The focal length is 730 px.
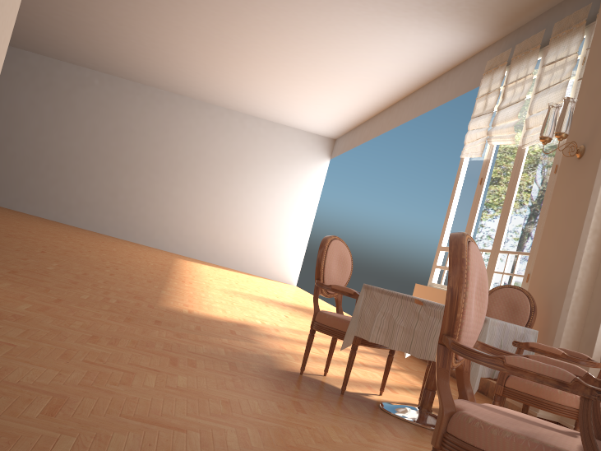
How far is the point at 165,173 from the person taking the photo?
61.2 feet

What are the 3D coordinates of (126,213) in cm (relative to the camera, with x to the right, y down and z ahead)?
(-448, -31, 1851)

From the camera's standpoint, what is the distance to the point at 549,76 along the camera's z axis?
283 inches

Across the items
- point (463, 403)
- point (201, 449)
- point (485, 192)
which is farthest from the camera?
point (485, 192)

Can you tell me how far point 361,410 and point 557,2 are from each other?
217 inches

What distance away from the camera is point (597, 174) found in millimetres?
4946

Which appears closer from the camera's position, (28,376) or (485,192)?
(28,376)

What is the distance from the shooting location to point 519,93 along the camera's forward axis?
784 cm

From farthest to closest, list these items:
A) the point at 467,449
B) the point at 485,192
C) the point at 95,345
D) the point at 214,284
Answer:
1. the point at 214,284
2. the point at 485,192
3. the point at 95,345
4. the point at 467,449

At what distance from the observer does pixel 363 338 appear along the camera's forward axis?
13.8 ft

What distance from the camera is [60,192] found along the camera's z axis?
1826 cm

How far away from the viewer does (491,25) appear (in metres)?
8.84

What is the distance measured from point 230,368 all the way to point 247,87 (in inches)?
479

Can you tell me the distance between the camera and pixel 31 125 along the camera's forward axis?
59.5 feet

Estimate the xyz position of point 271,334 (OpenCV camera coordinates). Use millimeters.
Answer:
(-259, 973, 6521)

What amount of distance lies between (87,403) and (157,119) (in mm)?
16617

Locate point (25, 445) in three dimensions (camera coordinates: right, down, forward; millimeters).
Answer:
(-782, 627, 2037)

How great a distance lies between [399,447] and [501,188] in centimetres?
479

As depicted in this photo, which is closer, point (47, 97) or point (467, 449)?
point (467, 449)

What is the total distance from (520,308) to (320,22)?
252 inches

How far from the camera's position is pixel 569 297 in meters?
4.89

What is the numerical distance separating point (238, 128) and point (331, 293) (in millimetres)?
14486

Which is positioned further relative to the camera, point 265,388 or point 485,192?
point 485,192
